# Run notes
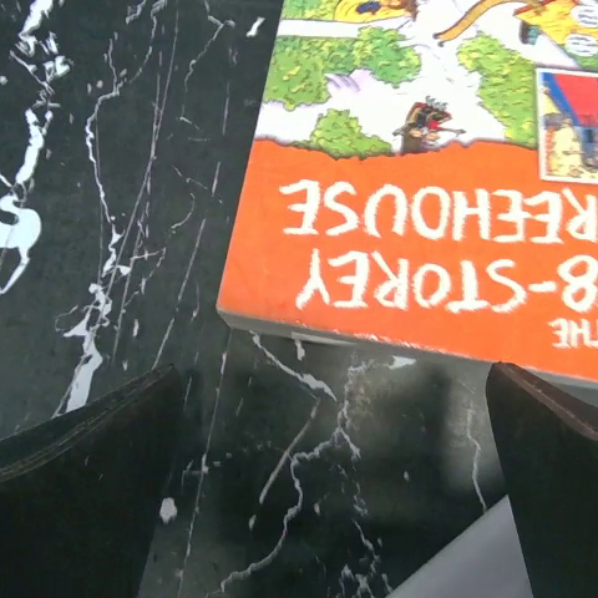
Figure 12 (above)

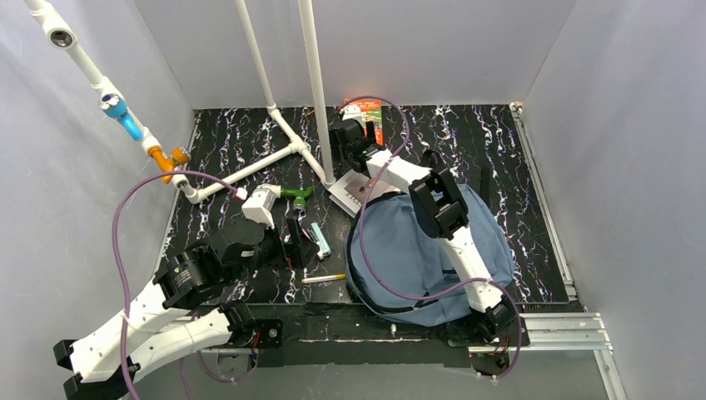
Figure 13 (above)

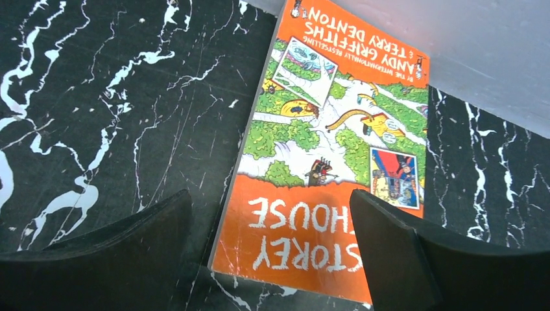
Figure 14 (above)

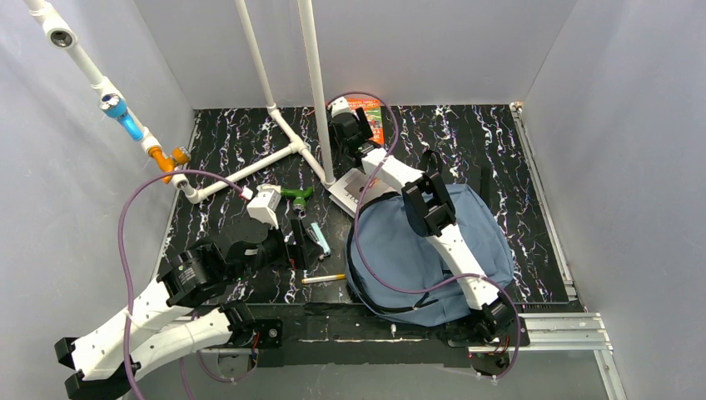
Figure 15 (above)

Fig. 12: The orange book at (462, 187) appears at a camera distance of 162 mm.
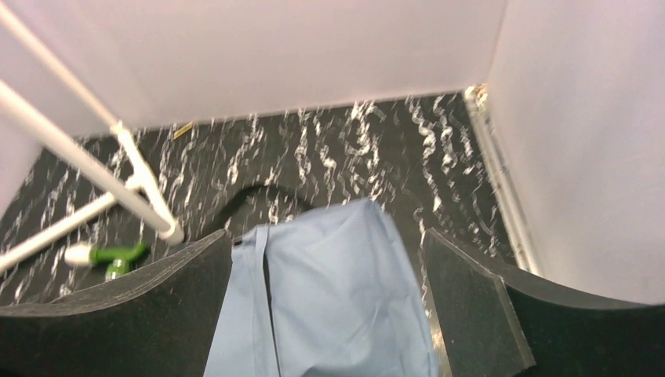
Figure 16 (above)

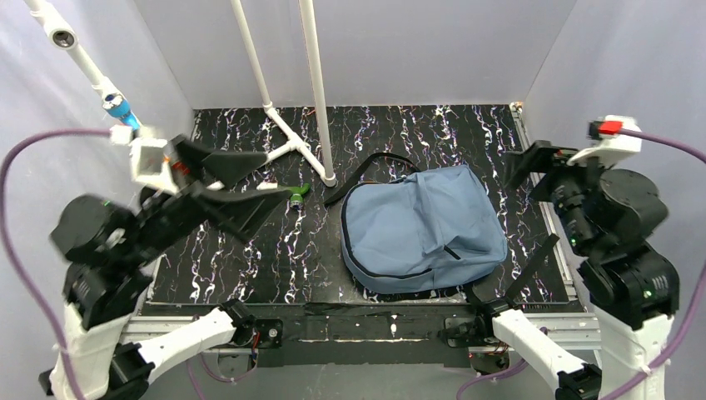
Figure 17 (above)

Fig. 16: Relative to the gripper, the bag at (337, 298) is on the right.
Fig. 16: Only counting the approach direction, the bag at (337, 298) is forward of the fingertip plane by 87 mm.
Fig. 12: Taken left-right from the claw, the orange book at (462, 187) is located 44 mm to the right.
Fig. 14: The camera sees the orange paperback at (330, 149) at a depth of 180 mm.
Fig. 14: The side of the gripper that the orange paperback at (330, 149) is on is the right.
